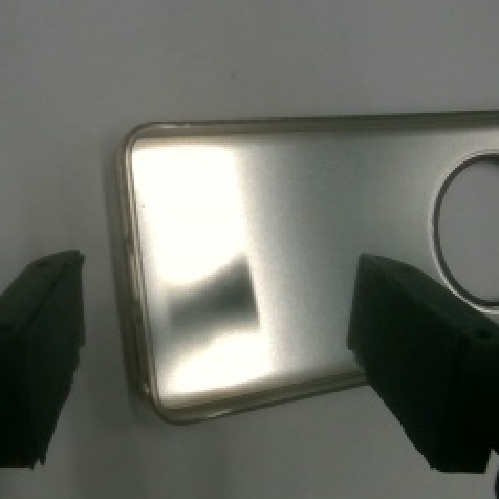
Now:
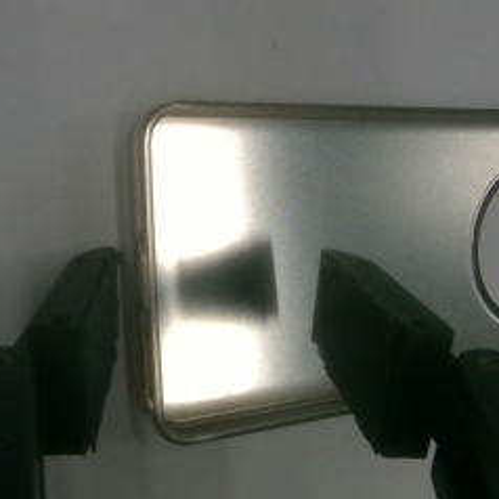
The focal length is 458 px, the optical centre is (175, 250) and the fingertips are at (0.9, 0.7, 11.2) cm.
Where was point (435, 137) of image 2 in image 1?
[386, 141]
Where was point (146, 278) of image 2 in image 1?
[135, 276]
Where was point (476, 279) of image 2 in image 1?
[443, 268]
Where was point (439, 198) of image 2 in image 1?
[396, 196]
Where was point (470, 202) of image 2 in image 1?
[425, 198]
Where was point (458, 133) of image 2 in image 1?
[405, 136]
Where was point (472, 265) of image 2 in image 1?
[436, 255]
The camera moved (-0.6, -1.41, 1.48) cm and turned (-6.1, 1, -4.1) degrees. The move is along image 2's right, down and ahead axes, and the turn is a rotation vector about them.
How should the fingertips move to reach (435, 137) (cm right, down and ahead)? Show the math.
Match in image 1: (386, 141)
Lens distortion: small
Corrected for the turn = (386, 141) rotated by (6.1, -1, 4.1) degrees = (392, 105)
Disparity in x = 392 − 435 = -43 px
Pixels from centre = 392 − 175 = 217 px
Depth = (focal length × move right − pixels from centre × move ahead) ÷ disparity = (458 × (-0.6) − 217 × 1.48) ÷ (-43) = (-274.8 − 321.16) ÷ (-43) = -595.96 ÷ (-43) = 13.9 cm
Right of the camera = (x − centre x) × depth ÷ focal length = (435 − 175) × 13.9 ÷ 458 = 7.9 cm
Down from the camera = (y − centre y) × depth ÷ focal length = (137 − 250) × 13.9 ÷ 458 = -3.4 cm
From the fingertips = (right, down, depth) − fingertips = (7.9, -3.4, 13.9) − (0.9, 0.7, 11.2) = (7.0, -4.1, 2.7) cm
Would closing now pinch that exact spot? no
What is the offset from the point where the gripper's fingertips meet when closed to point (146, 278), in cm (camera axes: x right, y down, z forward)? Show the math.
Match in image 1: (135, 276)
Lens distortion: small
Corrected for the turn = (135, 276) rotated by (6.1, -1, 4.1) degrees = (127, 224)
Disparity in y = 224 − 278 = -54 px
Pixels from centre = 224 − 250 = -26 px
Depth = (focal length × move down − pixels from centre × move ahead) ÷ disparity = (458 × (-1.41) − (-26) × 1.48) ÷ (-54) = (-645.78 − (-38.48)) ÷ (-54) = -607.3 ÷ (-54) = 11.2 cm
Right of the camera = (x − centre x) × depth ÷ focal length = (146 − 175) × 11.2 ÷ 458 = -0.7 cm
Down from the camera = (y − centre y) × depth ÷ focal length = (278 − 250) × 11.2 ÷ 458 = 0.7 cm
From the fingertips = (right, down, depth) − fingertips = (-0.7, 0.7, 11.2) − (0.9, 0.7, 11.2) = (-1.6, 0.0, 0.0) cm
Would closing now pinch that exact spot? yes
